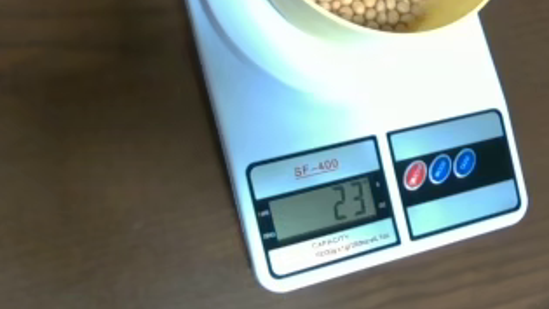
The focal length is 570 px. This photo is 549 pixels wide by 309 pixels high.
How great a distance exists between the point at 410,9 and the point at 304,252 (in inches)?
4.97

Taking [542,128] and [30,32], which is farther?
[542,128]

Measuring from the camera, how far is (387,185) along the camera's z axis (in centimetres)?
27.8

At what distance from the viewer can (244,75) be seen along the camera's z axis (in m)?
0.27

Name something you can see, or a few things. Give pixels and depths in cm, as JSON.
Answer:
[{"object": "scale", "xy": [234, 77], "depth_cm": 27.1}]

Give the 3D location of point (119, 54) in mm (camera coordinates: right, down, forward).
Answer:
(-77, -49, 286)

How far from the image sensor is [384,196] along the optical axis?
0.910 ft

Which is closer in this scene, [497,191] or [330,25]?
[330,25]

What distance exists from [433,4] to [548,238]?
0.480ft

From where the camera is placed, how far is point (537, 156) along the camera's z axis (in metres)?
0.32

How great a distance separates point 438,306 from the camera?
0.949ft

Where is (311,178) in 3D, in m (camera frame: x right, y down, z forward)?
(0.018, 0.012, 0.270)

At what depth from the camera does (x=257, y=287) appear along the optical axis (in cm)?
27.3

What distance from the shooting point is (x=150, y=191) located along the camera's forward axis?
0.897ft

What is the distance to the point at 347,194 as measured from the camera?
0.896 feet

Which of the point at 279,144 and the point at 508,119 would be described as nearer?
the point at 279,144

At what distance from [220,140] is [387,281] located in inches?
4.40

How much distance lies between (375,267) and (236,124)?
0.335 ft
